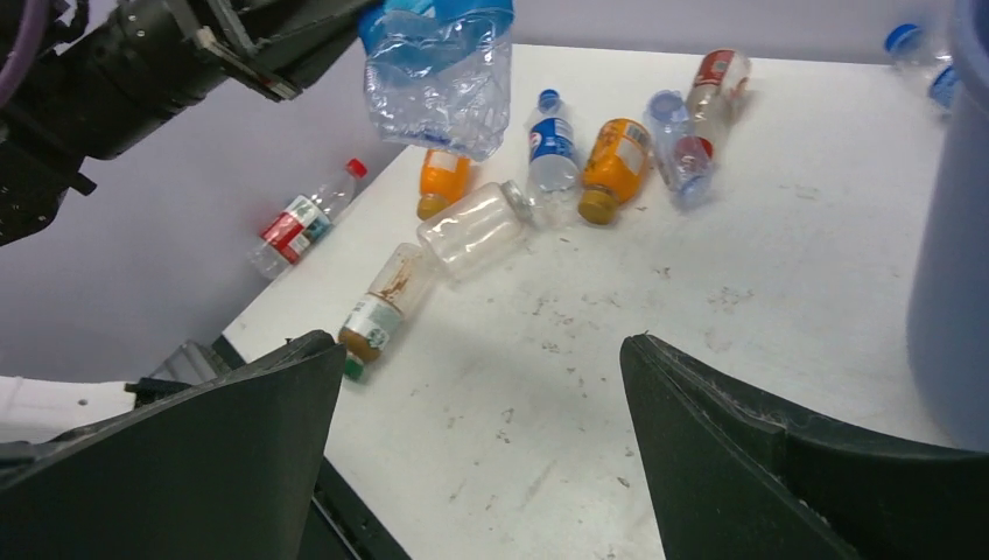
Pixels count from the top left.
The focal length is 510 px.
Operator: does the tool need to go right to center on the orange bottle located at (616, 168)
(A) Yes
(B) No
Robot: (A) Yes
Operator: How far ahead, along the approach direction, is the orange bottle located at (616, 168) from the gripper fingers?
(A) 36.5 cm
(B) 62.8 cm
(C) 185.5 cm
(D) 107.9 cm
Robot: (A) 36.5 cm
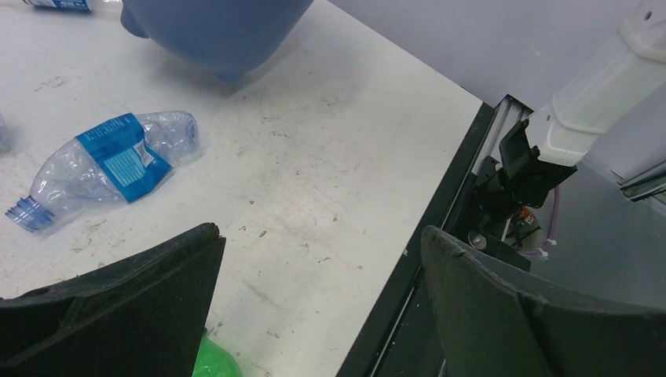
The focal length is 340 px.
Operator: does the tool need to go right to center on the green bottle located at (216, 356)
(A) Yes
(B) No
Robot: (B) No
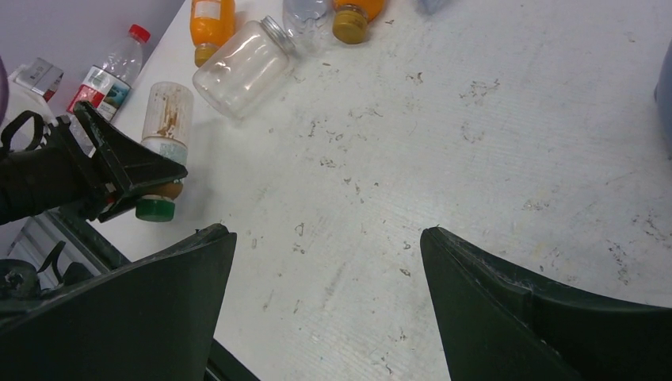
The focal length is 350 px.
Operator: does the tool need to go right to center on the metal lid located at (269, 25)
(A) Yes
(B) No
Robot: (B) No
